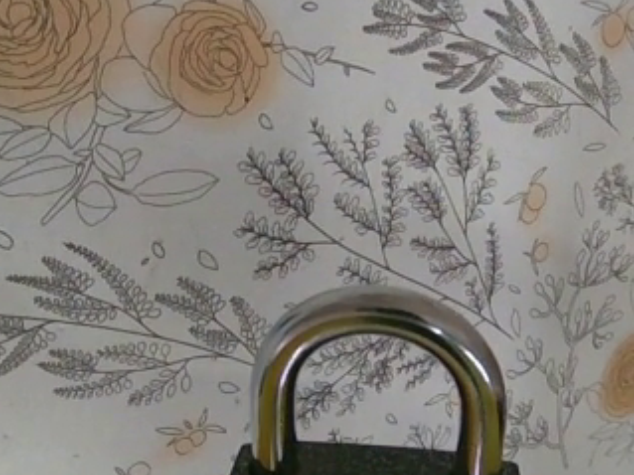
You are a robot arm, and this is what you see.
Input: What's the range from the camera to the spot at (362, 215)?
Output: approx. 8.5in
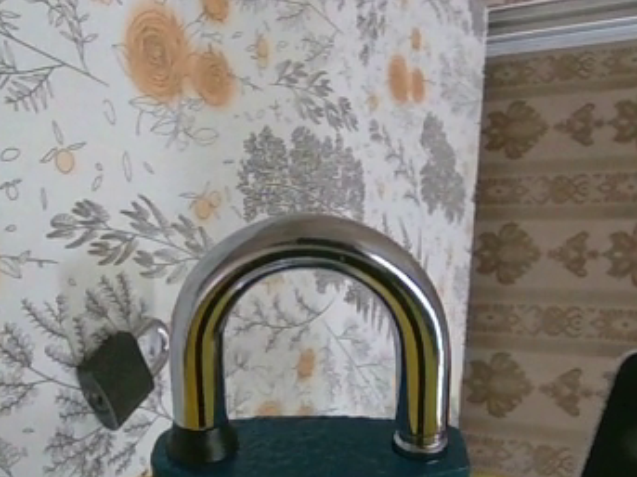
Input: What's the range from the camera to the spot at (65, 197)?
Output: approx. 11.5in
